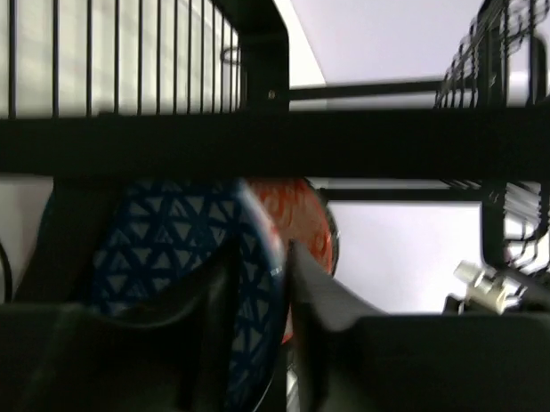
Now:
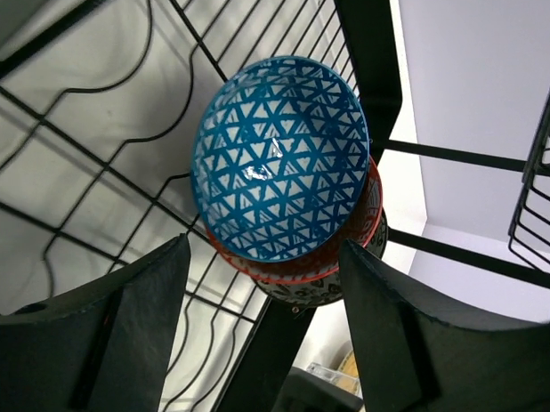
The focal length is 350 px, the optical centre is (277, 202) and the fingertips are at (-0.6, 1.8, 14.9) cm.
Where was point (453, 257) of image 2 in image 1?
[385, 198]
